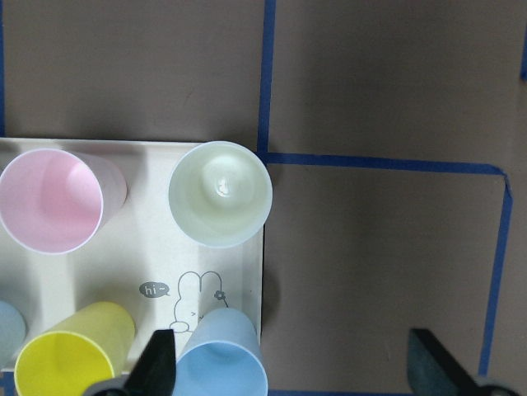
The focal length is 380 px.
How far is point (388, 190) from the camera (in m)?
0.363
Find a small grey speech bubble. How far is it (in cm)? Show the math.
Position in the image: (152, 289)
Edge pixels: (139, 289), (169, 289)
Size in the image = 169 - 139 = 30 px
True size: about 2.8 cm
Distance = focal length * true size / size in the image = 380 * 2.8 / 30 = 35.5 cm
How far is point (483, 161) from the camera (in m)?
0.361
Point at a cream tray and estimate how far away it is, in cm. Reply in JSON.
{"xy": [247, 276], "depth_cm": 37.0}
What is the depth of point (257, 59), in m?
0.341
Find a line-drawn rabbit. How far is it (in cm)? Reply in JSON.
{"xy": [198, 304], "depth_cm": 37.3}
